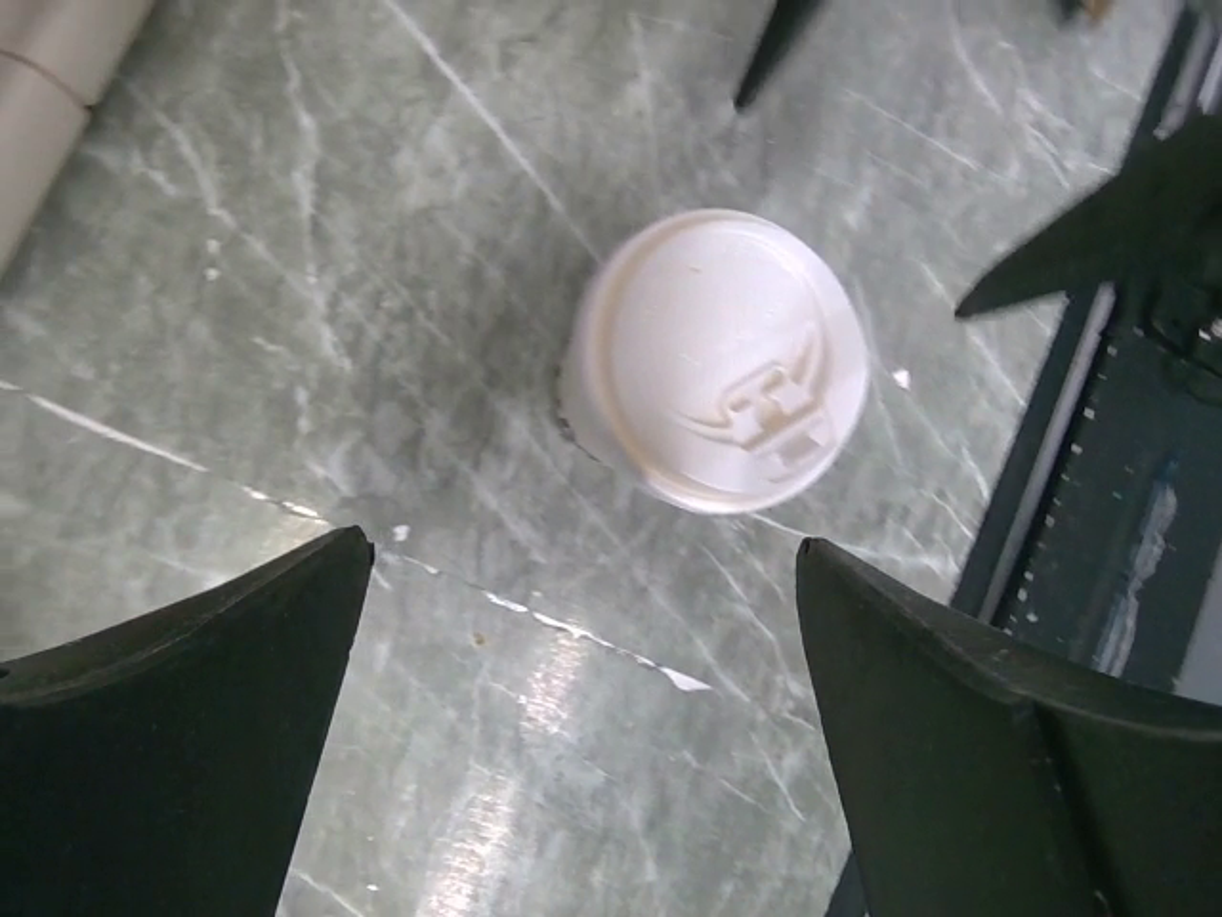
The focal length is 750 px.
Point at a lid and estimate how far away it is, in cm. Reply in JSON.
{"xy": [736, 367], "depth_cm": 21.1}
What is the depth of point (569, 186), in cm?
31.8
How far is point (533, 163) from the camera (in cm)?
31.4
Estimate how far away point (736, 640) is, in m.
0.339
